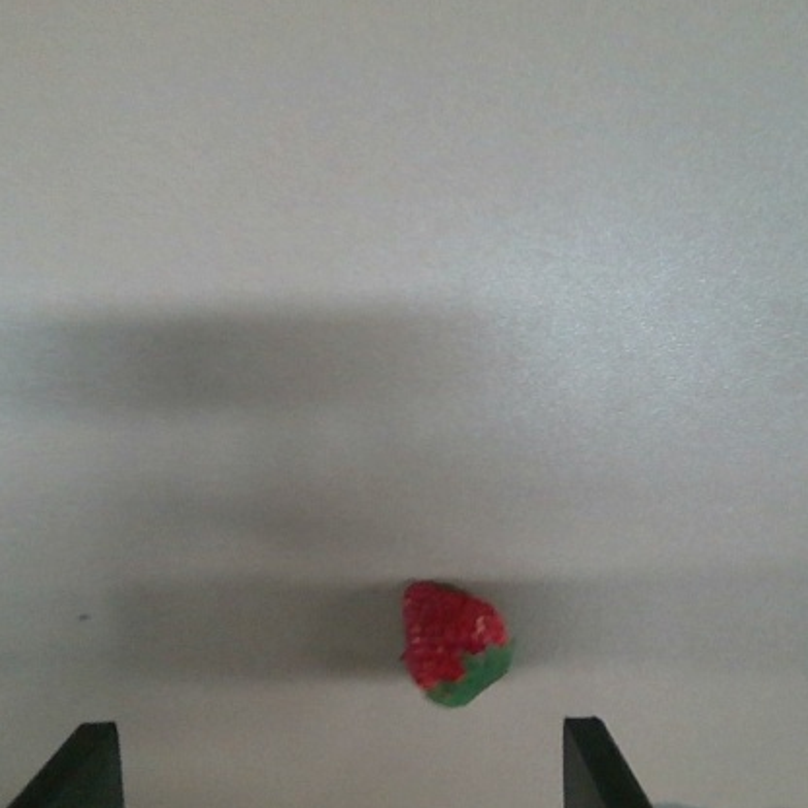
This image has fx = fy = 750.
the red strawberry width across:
3 cm.
